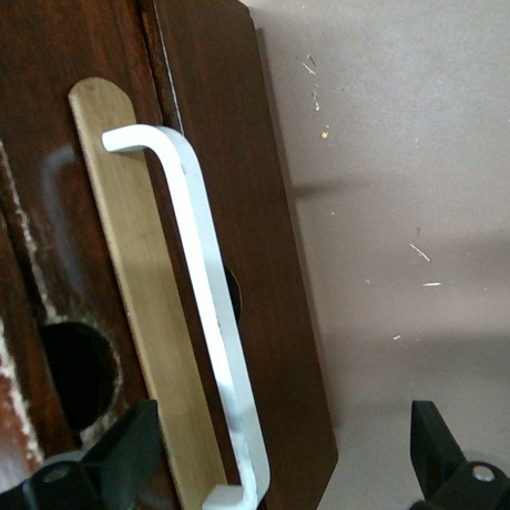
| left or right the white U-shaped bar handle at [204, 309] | Left |
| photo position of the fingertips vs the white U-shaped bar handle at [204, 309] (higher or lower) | Lower |
